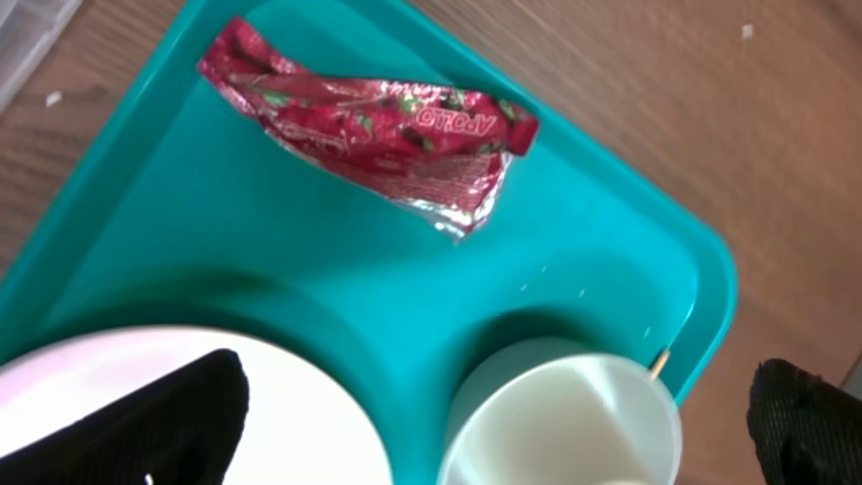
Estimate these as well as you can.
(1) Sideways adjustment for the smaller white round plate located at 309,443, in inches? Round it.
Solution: 3 inches to the left.
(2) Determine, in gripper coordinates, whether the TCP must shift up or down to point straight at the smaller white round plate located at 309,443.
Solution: Down.
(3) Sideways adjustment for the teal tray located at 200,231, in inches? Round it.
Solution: 5 inches to the left.
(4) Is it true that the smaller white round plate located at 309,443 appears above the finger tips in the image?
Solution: No.
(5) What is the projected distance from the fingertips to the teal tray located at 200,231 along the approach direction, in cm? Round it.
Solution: Approximately 12 centimetres.
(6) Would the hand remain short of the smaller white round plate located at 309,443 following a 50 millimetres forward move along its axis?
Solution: Yes.
